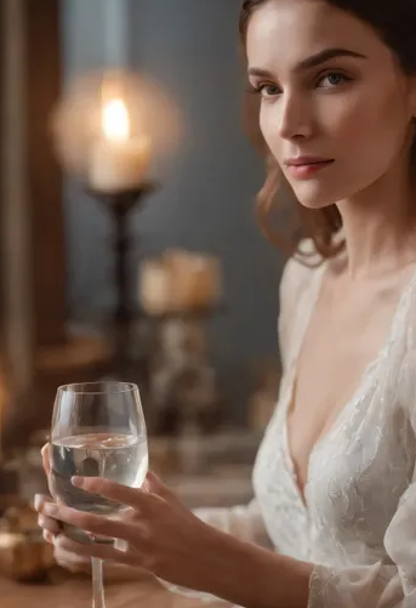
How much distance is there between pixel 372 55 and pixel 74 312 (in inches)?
106

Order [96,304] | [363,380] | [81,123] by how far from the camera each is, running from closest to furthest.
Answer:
1. [363,380]
2. [81,123]
3. [96,304]

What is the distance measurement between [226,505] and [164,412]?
2.76 ft

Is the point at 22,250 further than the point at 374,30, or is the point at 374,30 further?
the point at 22,250

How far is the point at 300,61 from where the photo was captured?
5.00ft

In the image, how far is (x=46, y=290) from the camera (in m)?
3.11

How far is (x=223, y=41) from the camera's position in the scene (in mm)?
4117

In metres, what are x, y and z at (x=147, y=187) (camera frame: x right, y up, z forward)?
(-0.14, 0.27, 3.00)

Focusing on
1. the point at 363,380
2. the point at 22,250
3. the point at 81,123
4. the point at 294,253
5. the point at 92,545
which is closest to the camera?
the point at 92,545

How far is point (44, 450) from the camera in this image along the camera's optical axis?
55.4 inches

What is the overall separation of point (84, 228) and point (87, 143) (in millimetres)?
852

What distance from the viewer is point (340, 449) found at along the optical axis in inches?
61.7

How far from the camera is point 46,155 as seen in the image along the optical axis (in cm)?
309

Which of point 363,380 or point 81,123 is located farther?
point 81,123

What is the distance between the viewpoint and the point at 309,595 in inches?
55.6

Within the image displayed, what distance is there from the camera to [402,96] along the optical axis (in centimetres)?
160

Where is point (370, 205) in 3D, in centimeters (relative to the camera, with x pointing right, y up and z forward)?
(21, 13, 170)

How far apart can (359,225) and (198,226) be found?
8.13ft

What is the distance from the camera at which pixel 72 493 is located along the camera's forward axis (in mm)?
1300

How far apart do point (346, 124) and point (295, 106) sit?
0.07 meters

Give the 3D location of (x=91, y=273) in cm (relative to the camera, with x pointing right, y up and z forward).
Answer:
(-39, 10, 431)

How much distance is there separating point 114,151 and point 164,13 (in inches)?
55.6

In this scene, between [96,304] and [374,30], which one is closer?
[374,30]
